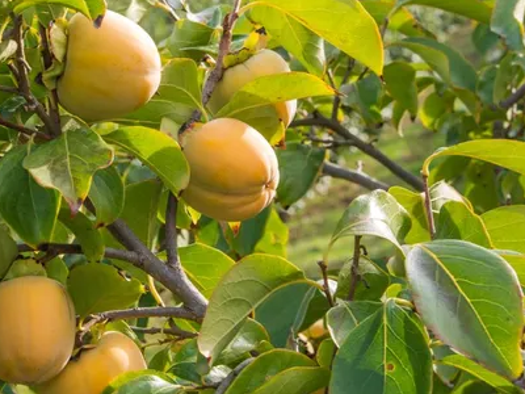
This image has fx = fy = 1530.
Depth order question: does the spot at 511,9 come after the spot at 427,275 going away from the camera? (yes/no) Yes.
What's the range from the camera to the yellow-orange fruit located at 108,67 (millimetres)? 1009
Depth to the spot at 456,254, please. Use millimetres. 965
